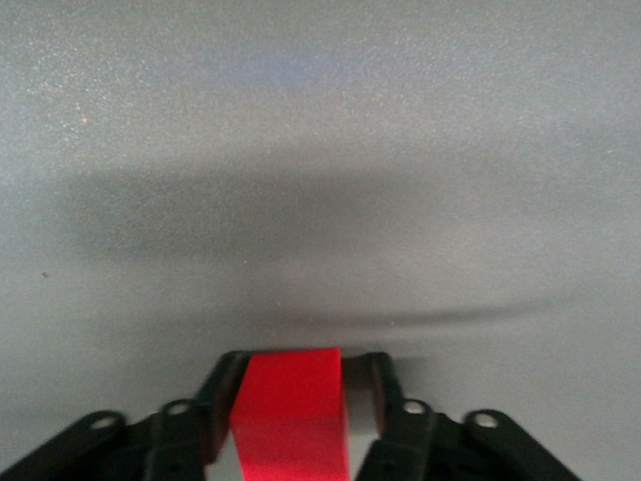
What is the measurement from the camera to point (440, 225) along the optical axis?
0.137m

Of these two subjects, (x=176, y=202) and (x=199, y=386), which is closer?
(x=176, y=202)

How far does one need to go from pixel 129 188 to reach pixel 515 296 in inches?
5.71

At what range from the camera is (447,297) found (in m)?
0.145

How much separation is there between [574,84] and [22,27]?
17.6 centimetres

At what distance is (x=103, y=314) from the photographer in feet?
0.487

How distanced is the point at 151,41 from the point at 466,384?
0.168 metres

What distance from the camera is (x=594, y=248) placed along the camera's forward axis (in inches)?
5.45

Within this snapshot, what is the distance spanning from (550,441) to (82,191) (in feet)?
0.686

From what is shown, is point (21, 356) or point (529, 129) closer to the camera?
point (529, 129)

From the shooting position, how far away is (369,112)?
0.416ft

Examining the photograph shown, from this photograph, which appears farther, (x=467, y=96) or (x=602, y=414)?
(x=602, y=414)

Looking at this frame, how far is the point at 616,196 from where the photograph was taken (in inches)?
5.25

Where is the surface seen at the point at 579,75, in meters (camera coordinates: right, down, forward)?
(0.082, -0.053, 0.123)

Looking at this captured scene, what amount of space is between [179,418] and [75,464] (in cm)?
2.6

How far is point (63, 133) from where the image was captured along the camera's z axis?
130mm

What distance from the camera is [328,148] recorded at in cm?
13.0

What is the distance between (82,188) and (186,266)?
1.75 inches

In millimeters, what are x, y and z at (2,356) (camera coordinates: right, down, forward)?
(-129, 46, 154)

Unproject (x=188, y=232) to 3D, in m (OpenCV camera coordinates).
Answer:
(-0.048, -0.003, 0.139)

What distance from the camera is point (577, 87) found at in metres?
0.124
